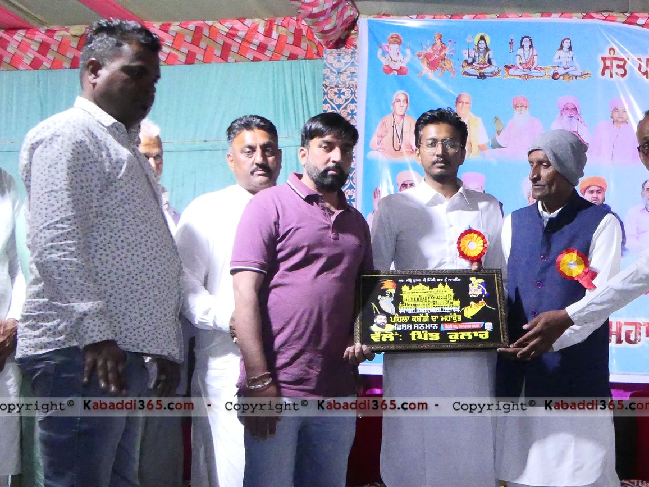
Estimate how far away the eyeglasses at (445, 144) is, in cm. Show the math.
Edges: (420, 145), (465, 146)
True size: about 15.3 cm
Size in pixels = sqrt((465 - 420)^2 + (146 - 145)^2) = 45 px
Focal length: about 1120 px
Distance = focal length * true size / size in pixels = 1120 * 15.3 / 45 = 380.8 cm
